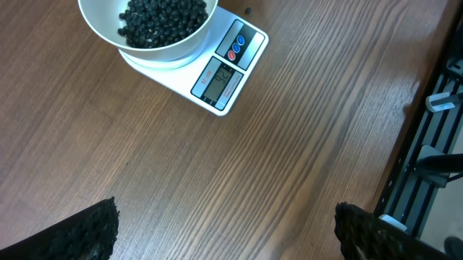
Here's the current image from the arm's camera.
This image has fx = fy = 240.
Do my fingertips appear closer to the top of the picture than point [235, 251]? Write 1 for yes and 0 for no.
1.

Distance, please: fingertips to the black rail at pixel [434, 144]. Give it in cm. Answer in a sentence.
The gap from the gripper tips to the black rail at pixel [434, 144] is around 39.1 cm.

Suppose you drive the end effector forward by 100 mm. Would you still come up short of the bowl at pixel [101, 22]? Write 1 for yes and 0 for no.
1

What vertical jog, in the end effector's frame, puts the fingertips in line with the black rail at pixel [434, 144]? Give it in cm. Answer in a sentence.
For the arm to point straight at the black rail at pixel [434, 144], its up/down shift in the tool frame is 9.8 cm down.

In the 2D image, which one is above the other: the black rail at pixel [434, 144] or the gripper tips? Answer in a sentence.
In the 2D image, the black rail at pixel [434, 144] is above the gripper tips.

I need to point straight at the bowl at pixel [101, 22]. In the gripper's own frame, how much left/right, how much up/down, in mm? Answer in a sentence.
In the gripper frame, pointing the fingers straight at the bowl at pixel [101, 22] calls for a shift of 163 mm to the left and 67 mm up.

